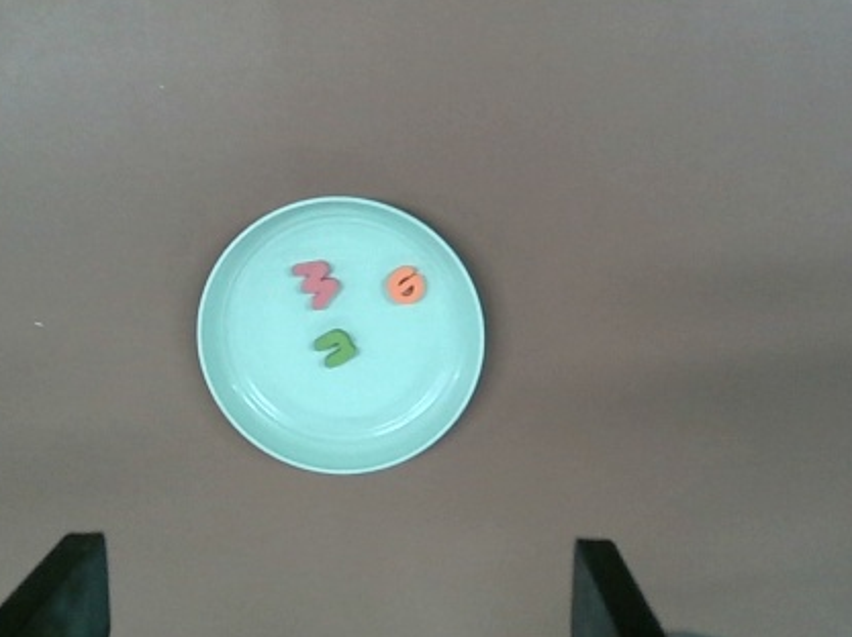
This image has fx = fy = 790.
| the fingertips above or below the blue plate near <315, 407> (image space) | below |
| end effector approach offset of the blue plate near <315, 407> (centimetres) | 40.6 |
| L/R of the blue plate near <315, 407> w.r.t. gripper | left |
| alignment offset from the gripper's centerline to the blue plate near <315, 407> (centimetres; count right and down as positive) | (-4.6, 8.9) |
